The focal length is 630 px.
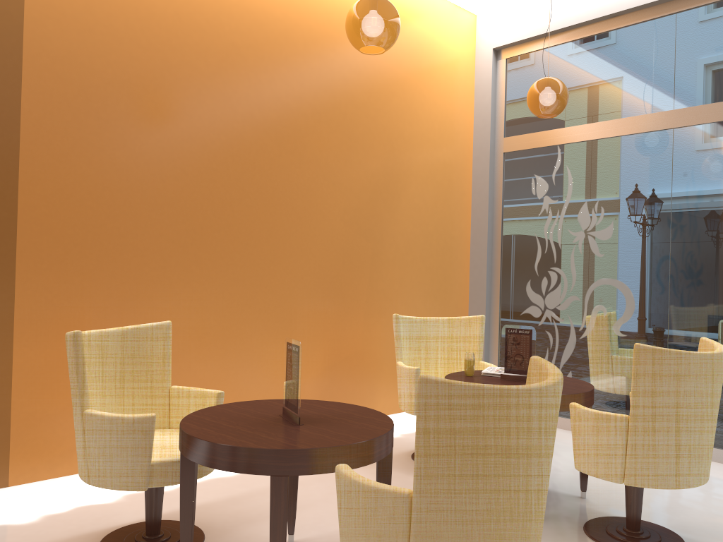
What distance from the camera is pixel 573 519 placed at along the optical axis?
3388 mm

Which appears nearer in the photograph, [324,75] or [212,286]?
[212,286]

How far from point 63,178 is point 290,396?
196cm

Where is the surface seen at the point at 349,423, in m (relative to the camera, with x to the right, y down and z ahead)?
(-0.05, 0.63, 2.57)

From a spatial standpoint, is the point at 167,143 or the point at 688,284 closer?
the point at 167,143

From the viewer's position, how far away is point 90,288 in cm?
364

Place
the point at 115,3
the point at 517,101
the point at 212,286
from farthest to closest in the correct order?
the point at 517,101
the point at 212,286
the point at 115,3

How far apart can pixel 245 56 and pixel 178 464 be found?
9.28 ft

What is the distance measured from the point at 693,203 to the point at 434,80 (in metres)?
2.43

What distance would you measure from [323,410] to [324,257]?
7.12 ft

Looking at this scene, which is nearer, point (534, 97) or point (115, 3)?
point (115, 3)

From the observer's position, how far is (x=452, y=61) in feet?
19.3

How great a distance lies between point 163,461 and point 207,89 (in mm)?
2479

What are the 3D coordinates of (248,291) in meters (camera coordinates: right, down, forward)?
(-0.79, 0.15, 4.38)

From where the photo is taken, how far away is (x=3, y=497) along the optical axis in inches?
135

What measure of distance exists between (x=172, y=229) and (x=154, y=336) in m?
0.93

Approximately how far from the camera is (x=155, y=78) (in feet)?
12.8

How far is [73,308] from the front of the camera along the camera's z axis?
358cm

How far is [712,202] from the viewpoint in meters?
4.64

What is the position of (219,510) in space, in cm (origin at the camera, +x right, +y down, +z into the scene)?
(-76, 129, 337)

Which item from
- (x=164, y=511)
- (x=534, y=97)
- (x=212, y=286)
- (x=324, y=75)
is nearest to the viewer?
(x=164, y=511)

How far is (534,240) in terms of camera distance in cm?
571

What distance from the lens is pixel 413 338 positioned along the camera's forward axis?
471 centimetres
